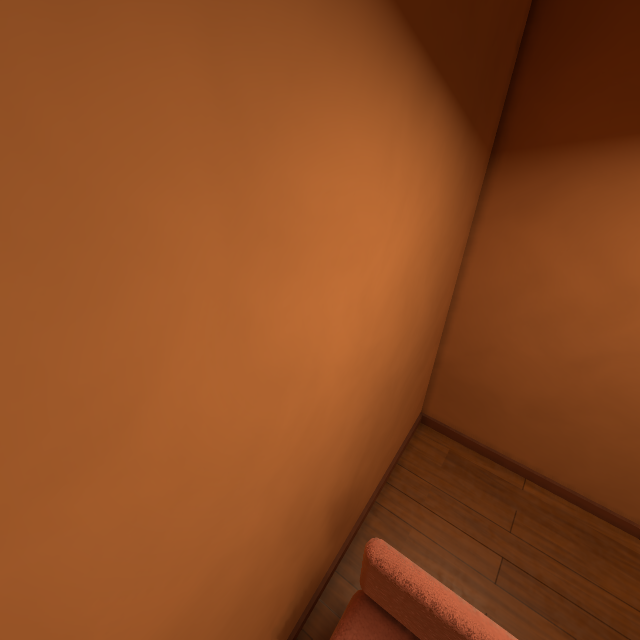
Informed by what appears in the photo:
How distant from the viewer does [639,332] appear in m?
1.336

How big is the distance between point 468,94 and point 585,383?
1.378 metres

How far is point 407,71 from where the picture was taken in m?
0.599

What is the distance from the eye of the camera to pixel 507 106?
1.189 meters

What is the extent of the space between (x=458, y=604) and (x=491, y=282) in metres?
1.197

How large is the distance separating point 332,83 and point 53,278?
0.400 m

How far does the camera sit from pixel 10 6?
206 mm

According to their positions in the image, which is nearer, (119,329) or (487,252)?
(119,329)

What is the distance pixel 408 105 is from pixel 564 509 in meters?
2.345

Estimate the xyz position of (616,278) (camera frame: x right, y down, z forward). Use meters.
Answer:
(1.085, -0.152, 1.281)

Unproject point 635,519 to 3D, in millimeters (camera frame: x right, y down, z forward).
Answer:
(1656, 1047, 1838)

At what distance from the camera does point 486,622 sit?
36.65 inches

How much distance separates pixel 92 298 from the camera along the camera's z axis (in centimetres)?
30.8

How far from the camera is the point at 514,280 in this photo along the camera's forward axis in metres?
1.509

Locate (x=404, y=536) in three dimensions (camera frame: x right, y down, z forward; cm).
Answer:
(46.4, 118.8, 192.2)

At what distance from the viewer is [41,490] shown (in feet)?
1.103

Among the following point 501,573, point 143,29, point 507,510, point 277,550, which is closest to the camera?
point 143,29

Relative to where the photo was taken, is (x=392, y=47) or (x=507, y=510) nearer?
(x=392, y=47)

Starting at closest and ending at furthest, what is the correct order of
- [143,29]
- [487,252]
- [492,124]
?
1. [143,29]
2. [492,124]
3. [487,252]

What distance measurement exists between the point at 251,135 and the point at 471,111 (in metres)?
0.826

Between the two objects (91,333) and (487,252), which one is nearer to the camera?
(91,333)

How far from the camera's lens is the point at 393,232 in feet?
2.672

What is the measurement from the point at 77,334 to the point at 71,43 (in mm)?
217
